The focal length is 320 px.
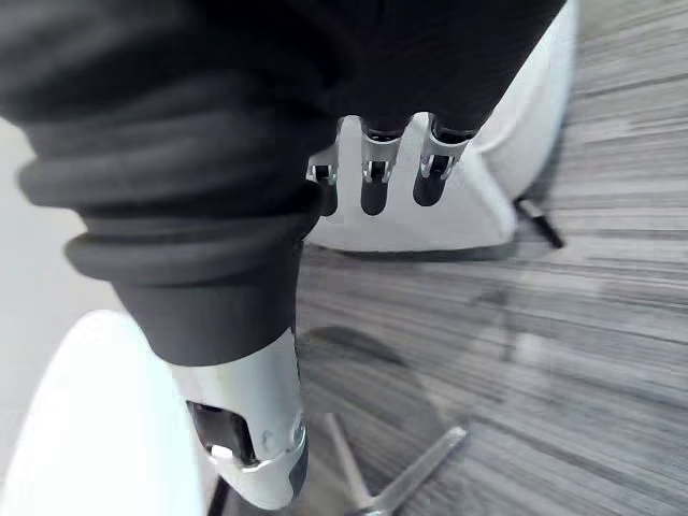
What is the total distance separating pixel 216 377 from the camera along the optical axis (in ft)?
0.213

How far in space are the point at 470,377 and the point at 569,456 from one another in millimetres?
183

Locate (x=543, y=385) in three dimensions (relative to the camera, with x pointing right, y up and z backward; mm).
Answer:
(358, -198, -558)

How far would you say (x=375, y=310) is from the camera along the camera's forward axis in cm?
82.2

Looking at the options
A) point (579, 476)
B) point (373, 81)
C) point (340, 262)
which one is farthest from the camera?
point (340, 262)

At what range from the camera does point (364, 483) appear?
2.256 feet

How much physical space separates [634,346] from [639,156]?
1.093 feet

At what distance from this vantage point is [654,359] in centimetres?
48.2

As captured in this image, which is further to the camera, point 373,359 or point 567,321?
point 373,359

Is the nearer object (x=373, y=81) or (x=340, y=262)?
(x=373, y=81)

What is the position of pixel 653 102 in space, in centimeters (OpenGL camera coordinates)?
(57.0, 30.0, -56.9)

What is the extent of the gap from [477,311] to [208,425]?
67.7 centimetres

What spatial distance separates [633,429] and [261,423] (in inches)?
24.96

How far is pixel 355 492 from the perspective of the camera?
2.254 feet

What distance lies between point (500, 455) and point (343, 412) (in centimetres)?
34.8

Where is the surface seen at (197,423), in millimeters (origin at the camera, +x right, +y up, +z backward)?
(-30, -34, -71)

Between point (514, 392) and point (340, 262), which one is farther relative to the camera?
point (340, 262)

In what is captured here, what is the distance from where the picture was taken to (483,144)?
46.3 cm

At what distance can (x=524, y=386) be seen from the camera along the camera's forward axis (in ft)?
1.882

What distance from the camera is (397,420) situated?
68.9 centimetres

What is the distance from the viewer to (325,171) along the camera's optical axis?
6.86 inches

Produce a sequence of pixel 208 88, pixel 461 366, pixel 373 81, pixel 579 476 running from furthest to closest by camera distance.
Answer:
pixel 461 366, pixel 579 476, pixel 373 81, pixel 208 88

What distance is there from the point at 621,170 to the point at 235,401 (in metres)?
0.767
